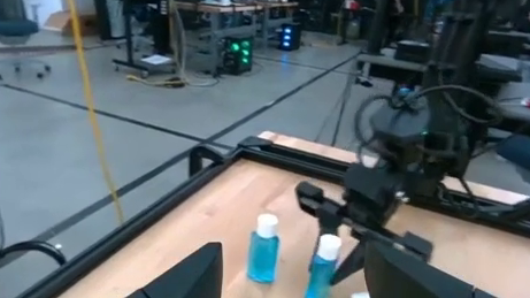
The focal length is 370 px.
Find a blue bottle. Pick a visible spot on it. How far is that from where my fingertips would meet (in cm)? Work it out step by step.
Where the fingertips would meet: at (291, 254), depth ~ 11.0 cm
Blue bottle: at (266, 241), depth ~ 44.0 cm
Forward = object depth - fingertip depth = 44.0 - 11.0 = 33.0 cm
Right of the fingertips ~ 0.1 cm
Down from the fingertips ~ 4.2 cm
Total distance = sqrt(forward**2 + right**2 + down**2) = sqrt(33.0**2 + 0.1**2 + 4.2**2) = 33.3 cm
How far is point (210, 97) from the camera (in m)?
4.17
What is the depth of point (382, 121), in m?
0.42
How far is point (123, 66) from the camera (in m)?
4.94
